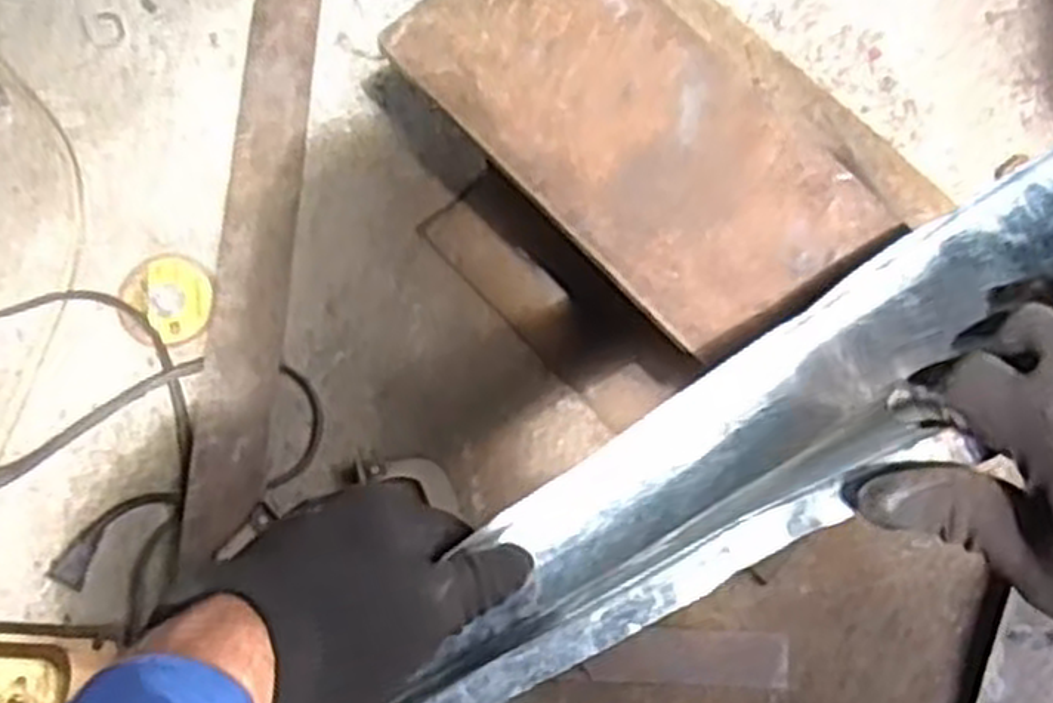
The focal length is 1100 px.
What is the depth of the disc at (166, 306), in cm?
77.6
